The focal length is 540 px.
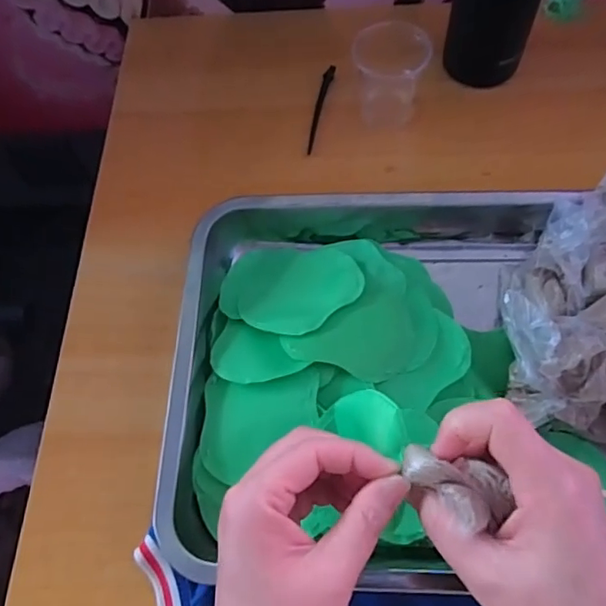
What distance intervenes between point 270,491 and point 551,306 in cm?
22.9

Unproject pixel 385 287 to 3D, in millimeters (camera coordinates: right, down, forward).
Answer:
(60, -11, 388)

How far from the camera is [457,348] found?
36.2 cm

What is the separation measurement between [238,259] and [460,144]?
24.9 cm

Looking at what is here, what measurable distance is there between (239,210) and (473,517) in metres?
0.275

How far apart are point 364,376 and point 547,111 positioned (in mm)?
358

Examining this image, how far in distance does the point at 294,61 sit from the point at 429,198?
325 mm

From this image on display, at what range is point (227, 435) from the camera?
341mm

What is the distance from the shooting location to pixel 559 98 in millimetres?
528

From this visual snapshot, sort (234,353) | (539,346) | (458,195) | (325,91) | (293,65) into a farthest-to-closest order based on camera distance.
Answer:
(293,65)
(325,91)
(458,195)
(234,353)
(539,346)

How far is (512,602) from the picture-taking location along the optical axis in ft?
0.711

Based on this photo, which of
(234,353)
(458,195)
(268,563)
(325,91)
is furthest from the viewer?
(325,91)

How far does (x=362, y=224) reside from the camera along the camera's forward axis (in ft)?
1.424

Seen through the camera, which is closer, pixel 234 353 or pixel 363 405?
pixel 363 405

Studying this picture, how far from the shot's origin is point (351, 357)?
0.350m

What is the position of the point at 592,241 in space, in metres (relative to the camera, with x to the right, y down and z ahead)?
(0.202, -0.043, 0.375)

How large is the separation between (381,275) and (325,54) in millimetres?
358

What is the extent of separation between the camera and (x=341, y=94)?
20.75 inches

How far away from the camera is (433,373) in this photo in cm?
35.0

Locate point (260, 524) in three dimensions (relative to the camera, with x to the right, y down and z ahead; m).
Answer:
(-0.018, 0.091, 0.221)

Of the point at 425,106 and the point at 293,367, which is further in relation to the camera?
the point at 425,106

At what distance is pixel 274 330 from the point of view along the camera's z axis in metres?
0.367

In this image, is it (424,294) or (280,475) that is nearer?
(280,475)
